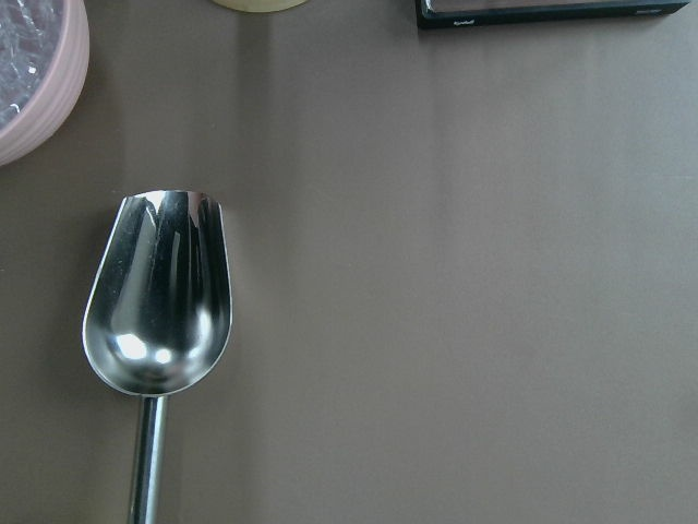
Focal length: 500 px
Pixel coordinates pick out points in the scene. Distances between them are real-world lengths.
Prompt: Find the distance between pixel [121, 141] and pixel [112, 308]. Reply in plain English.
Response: I get 12.9 cm.

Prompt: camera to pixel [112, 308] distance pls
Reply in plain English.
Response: I'd say 34.9 cm.

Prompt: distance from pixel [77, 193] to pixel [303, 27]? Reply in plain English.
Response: ~21.5 cm

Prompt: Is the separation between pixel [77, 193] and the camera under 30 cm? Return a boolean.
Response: false

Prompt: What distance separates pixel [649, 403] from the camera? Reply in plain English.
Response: Maybe 39.8 cm.

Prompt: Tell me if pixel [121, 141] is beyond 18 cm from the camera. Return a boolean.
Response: true

